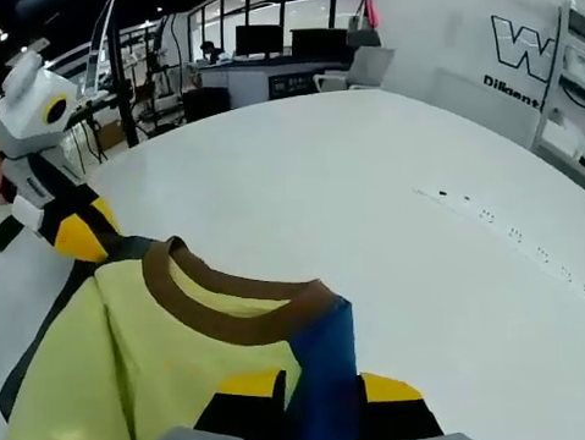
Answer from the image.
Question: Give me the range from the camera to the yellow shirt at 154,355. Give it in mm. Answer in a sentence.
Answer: The yellow shirt at 154,355 sits about 117 millimeters away.

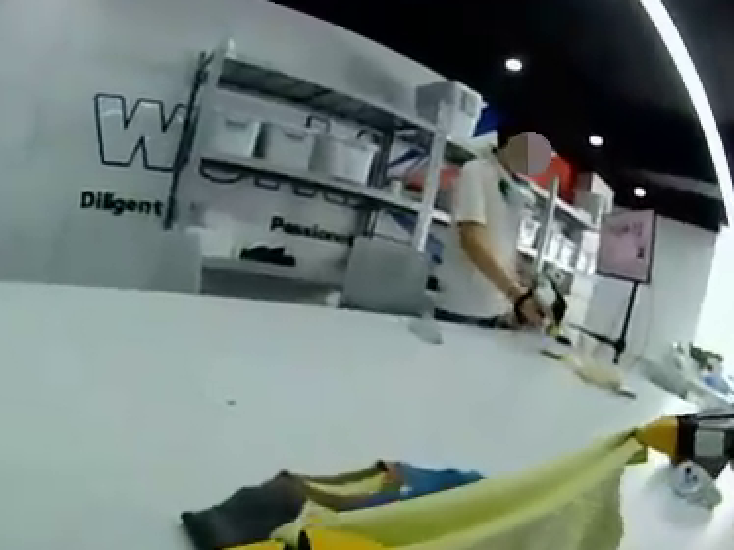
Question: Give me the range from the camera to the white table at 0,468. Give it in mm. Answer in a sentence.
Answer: The white table at 0,468 sits about 219 millimeters away.

